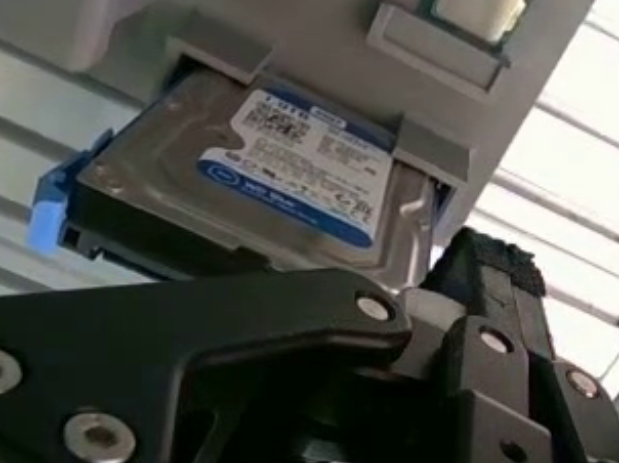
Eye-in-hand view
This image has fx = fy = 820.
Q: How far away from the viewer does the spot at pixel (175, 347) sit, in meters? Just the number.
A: 0.089
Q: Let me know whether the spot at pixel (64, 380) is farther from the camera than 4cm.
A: Yes
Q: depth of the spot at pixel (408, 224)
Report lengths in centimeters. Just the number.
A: 28.6
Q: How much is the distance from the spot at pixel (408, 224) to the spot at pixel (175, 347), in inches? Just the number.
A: 8.0
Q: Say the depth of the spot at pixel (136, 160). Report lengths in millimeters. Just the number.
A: 246
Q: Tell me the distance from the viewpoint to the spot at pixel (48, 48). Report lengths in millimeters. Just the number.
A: 224
